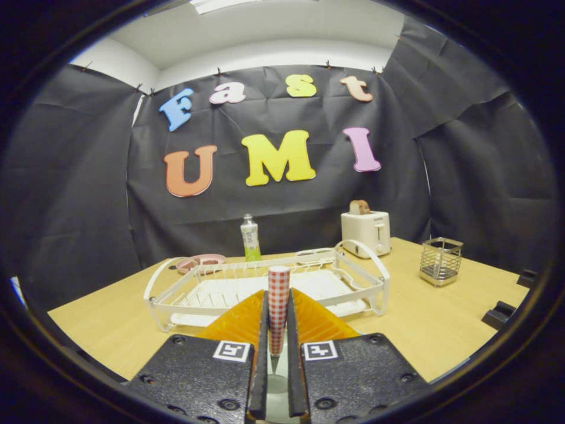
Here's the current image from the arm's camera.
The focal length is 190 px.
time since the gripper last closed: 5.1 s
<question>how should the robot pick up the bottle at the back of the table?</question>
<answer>grip it gently around the middle, keeping it upright</answer>
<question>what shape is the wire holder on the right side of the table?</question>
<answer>it's a boxy, open-topped basket shape.</answer>
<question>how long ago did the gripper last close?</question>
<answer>it last closed 5.1 s ago.</answer>
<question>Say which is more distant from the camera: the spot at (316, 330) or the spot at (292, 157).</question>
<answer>spot at (292, 157)</answer>
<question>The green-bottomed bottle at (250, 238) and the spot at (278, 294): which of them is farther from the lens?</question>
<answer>green-bottomed bottle</answer>
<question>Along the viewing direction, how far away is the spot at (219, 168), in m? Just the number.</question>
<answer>0.883</answer>
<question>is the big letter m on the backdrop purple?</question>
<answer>no, the big m is yellow.</answer>
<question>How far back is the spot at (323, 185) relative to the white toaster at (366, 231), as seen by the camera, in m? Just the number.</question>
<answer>0.328</answer>
